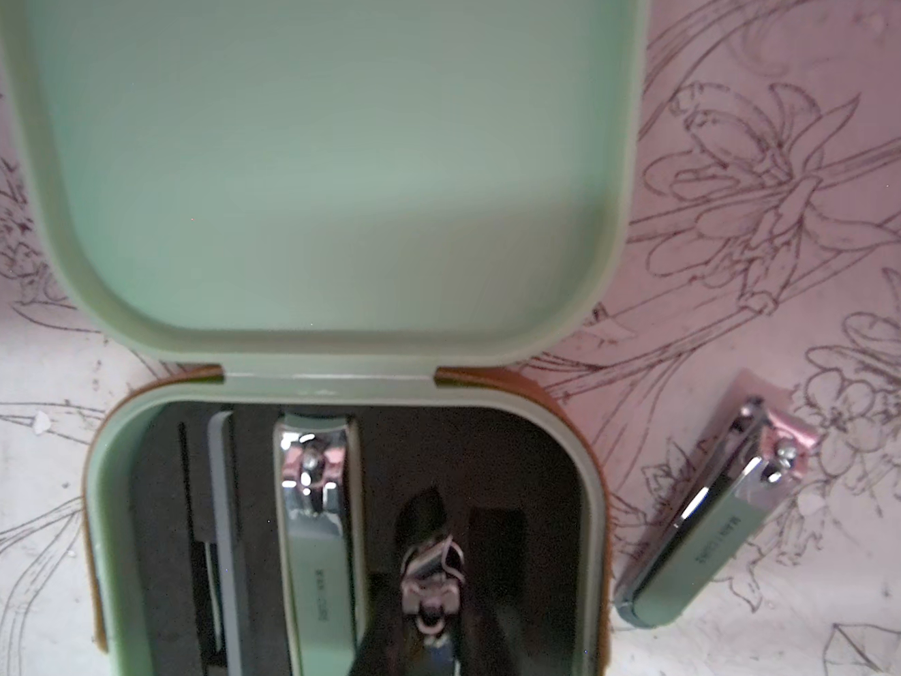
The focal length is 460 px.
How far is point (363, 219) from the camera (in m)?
0.100
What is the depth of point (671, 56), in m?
0.091
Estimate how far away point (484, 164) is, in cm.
9.6
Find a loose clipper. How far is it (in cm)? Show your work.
Position in the image: (709, 540)
Opposite edges: (648, 628), (784, 415)
Span in pixels = sqrt((784 - 648)^2 + (628 - 415)^2) = 253 px
Physical span ≈ 5.5 cm
Distance = focal length * physical span / span in pixels = 460 * 5.5 / 253 = 10.0 cm
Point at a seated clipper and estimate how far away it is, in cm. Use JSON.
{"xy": [322, 561], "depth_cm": 10.0}
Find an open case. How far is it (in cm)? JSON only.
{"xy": [339, 164], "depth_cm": 9.8}
